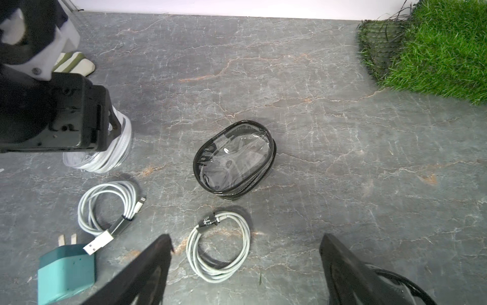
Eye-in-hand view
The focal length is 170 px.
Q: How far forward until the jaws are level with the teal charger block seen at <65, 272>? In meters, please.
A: 0.041 m in the pointing direction.
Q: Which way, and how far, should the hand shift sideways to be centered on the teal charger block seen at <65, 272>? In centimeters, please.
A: It's 18.8 cm to the left.
